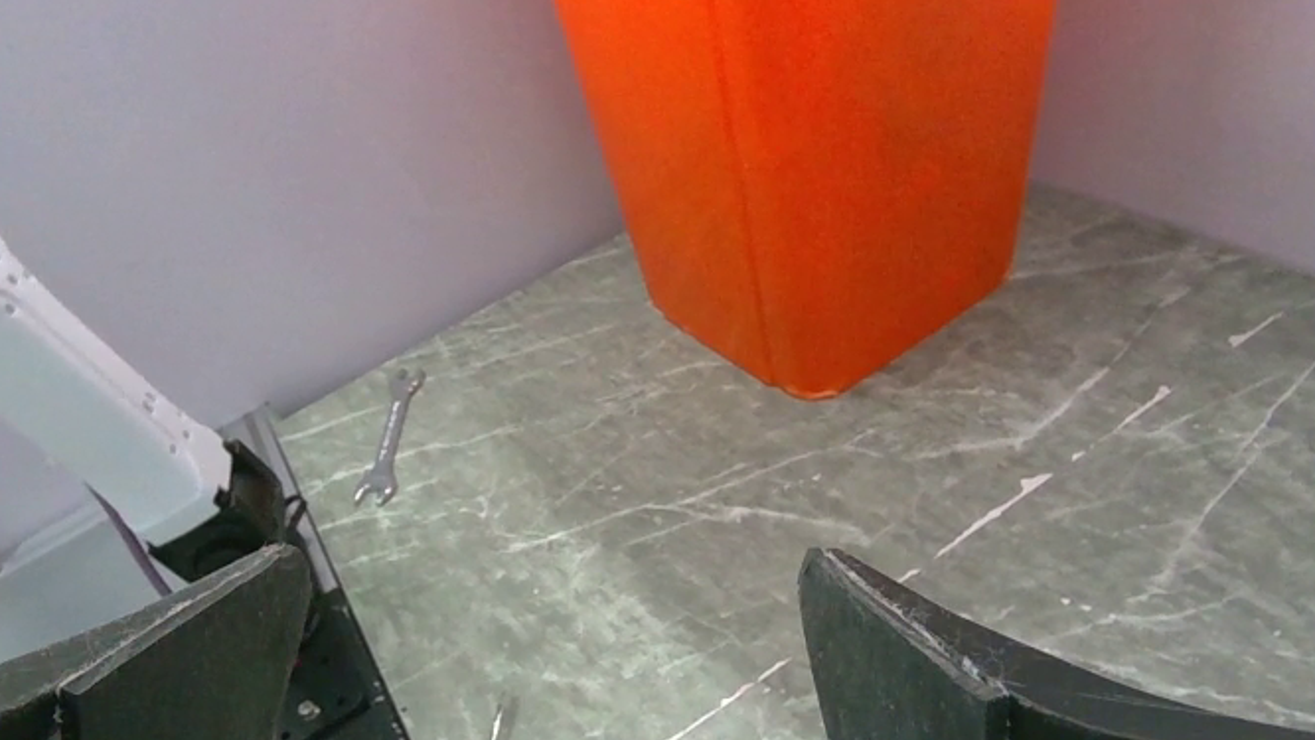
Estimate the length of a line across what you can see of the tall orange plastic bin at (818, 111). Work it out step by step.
Actual span ≈ 30.2 cm
Opposite edges: (618, 192), (1023, 192)
Apparent span = 1023 - 618 = 405 px
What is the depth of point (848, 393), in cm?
64.8
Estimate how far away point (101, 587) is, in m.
0.72
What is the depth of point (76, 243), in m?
0.68
